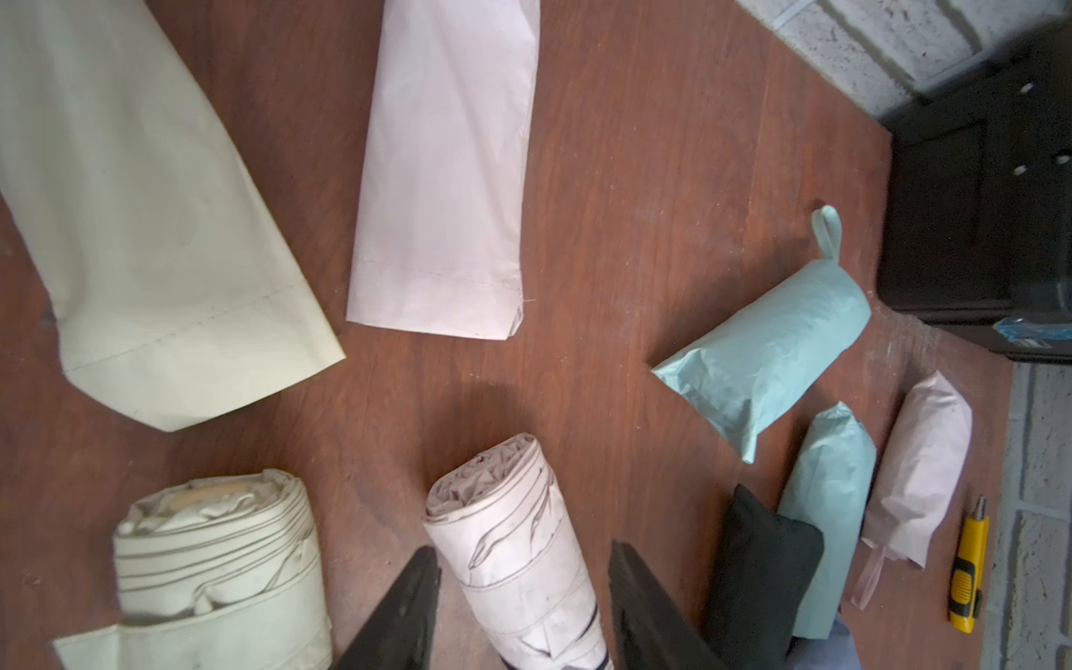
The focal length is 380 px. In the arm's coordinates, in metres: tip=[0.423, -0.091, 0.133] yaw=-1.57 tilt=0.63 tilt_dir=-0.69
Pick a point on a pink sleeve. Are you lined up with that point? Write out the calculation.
Pink sleeve: at (446, 173)
Going straight down, the gripper lands at: (436, 445)
Error right in the picture ~ 0.000 m
Error up in the picture ~ 0.128 m
Picture right, in the arm's axes = (cos(yaw), sin(yaw)) = (cos(-1.57), sin(-1.57)) = (0.001, -1.000)
Picture up, in the arm's axes = (-sin(yaw), cos(yaw)) = (1.000, 0.001)
Move = error right * picture right + error up * picture up = 0.000 * (0.001, -1.000) + 0.128 * (1.000, 0.001) = (0.128, 0.000) m
New position = tip + move = (0.423, -0.091) + (0.128, 0.000) = (0.551, -0.091) m
Distance to move = sqrt(0.128**2 + 0.000**2) = 0.128 m
Lined up (within 0.02 m)? 0.128 >= 0.02, so no
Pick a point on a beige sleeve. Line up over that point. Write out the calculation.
Beige sleeve: at (144, 203)
Going straight down, the gripper lands at: (436, 445)
Error right in the picture ~ -0.103 m
Error up in the picture ~ 0.096 m
Picture right, in the arm's axes = (cos(yaw), sin(yaw)) = (cos(-1.57), sin(-1.57)) = (0.001, -1.000)
Picture up, in the arm's axes = (-sin(yaw), cos(yaw)) = (1.000, 0.001)
Move = error right * picture right + error up * picture up = -0.103 * (0.001, -1.000) + 0.096 * (1.000, 0.001) = (0.096, 0.103) m
New position = tip + move = (0.423, -0.091) + (0.096, 0.103) = (0.519, 0.012) m
Distance to move = sqrt(0.096**2 + 0.103**2) = 0.141 m
Lined up to begin with (within 0.02 m)? 0.141 >= 0.02, so no
